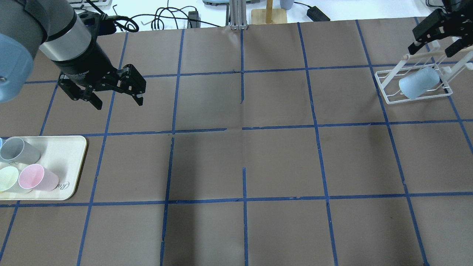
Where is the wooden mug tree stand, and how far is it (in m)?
(269, 15), 1.141 m
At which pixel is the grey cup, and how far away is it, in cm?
(14, 149), 84.2 cm
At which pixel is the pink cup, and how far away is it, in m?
(33, 176), 0.807 m
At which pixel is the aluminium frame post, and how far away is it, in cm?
(237, 8), 97.3 cm
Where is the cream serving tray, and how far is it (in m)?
(65, 154), 0.875 m
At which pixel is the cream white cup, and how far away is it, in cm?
(9, 176), 80.5 cm
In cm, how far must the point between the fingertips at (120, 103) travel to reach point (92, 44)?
17.0
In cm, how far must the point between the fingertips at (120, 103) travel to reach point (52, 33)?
22.3
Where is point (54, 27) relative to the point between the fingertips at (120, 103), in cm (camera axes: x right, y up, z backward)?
0.7, 7.9, 21.3
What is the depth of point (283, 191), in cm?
79.1
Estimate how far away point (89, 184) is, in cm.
83.3
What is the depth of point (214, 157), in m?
0.847
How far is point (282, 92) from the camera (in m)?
0.936
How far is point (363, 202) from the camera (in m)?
0.766
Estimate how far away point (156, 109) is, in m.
0.939
